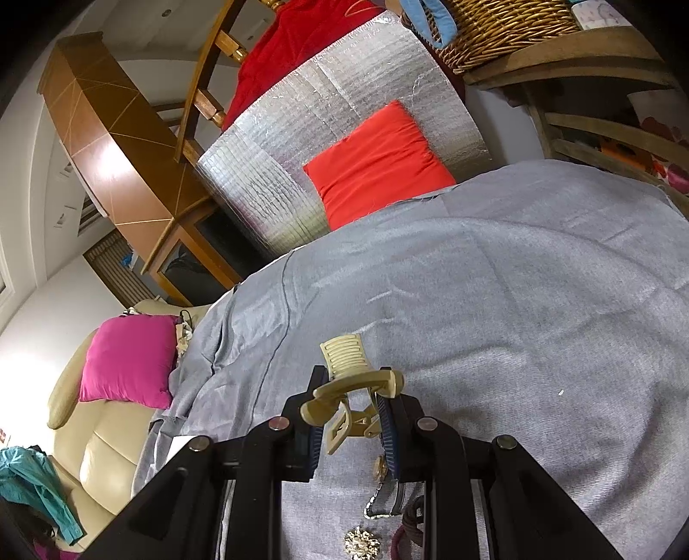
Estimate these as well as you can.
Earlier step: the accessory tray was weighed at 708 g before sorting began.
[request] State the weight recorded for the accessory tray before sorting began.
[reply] The accessory tray weighed 708 g.
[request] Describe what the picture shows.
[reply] A black two-jaw gripper holds a beige claw clip above a bed or sofa covered in grey fabric, with small accessories below it, colourful cushions, a cream leather seat and wooden furniture in the room.
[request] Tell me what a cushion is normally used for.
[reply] It is normally used to make sitting or leaning more comfortable.
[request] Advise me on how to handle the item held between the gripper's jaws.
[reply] Grip it gently but firmly, since squeezing too hard could snap its thin plastic parts or make it slip.
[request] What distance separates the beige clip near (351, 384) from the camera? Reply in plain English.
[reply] Approximately 9.3 cm.
